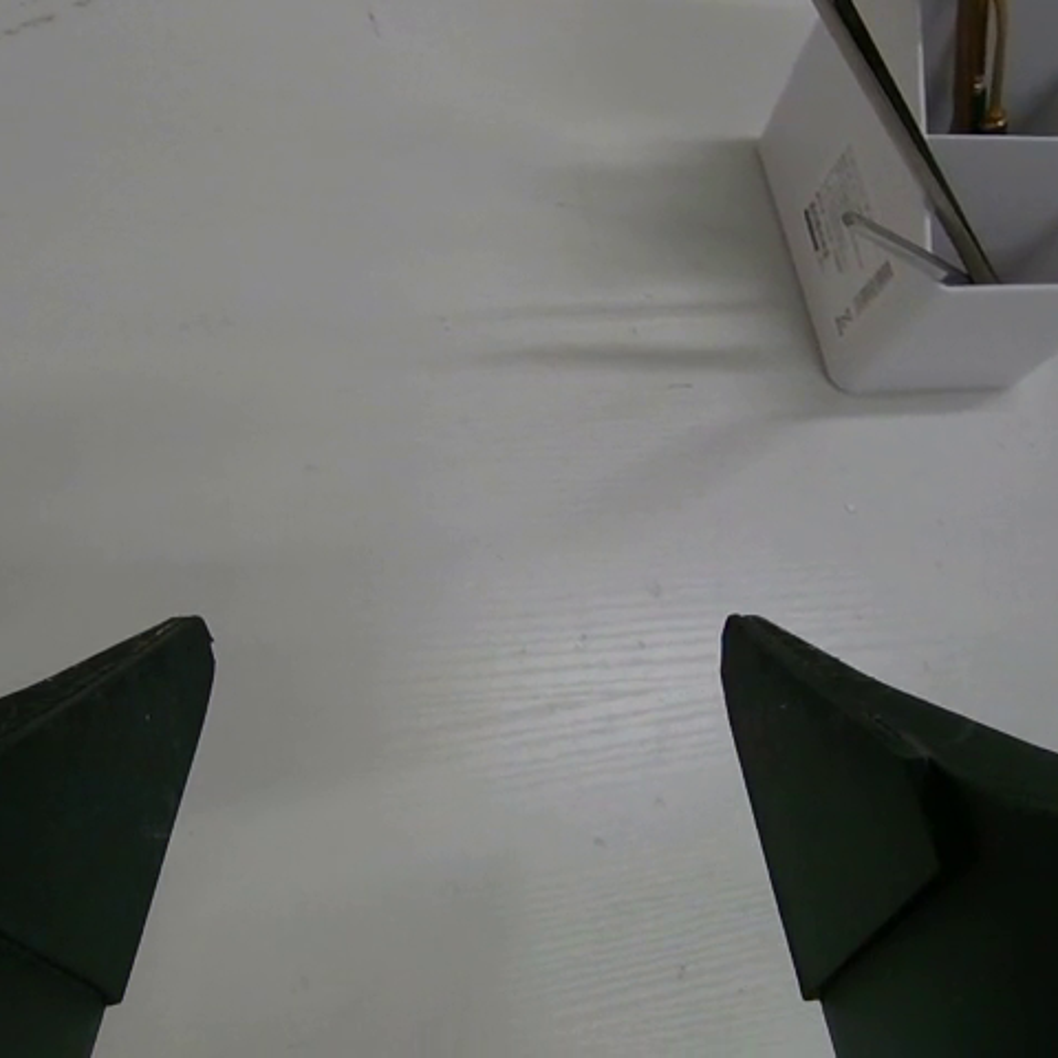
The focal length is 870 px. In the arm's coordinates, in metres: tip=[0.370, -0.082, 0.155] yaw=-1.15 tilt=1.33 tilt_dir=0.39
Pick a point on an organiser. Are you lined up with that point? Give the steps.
Organiser: at (1056, 192)
Where the gripper would land if it went straight down: (421, 778)
Error right in the picture ≈ 0.228 m
Error up in the picture ≈ 0.205 m
Picture right, in the arm's axes = (cos(yaw), sin(yaw)) = (cos(-1.15), sin(-1.15)) = (0.408, -0.913)
Picture up, in the arm's axes = (-sin(yaw), cos(yaw)) = (0.913, 0.408)
Move = error right × picture right + error up × picture up = 0.228 × (0.408, -0.913) + 0.205 × (0.913, 0.408) = (0.280, -0.125) m
Target = tip + move = (0.370, -0.082) + (0.280, -0.125) = (0.650, -0.207) m
Distance to move = √(0.280² + (-0.125)²) = 0.307 m
Lined up (within 0.02 m)? 0.307 ≥ 0.02, so no
